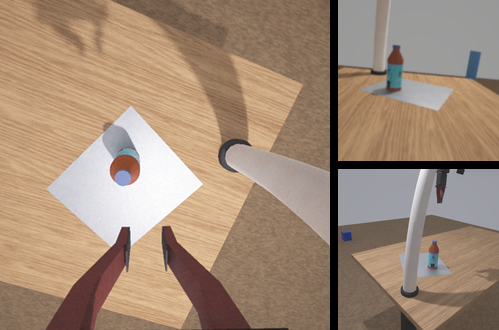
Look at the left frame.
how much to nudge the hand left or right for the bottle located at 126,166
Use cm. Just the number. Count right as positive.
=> -3.7
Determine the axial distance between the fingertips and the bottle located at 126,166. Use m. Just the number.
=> 0.254
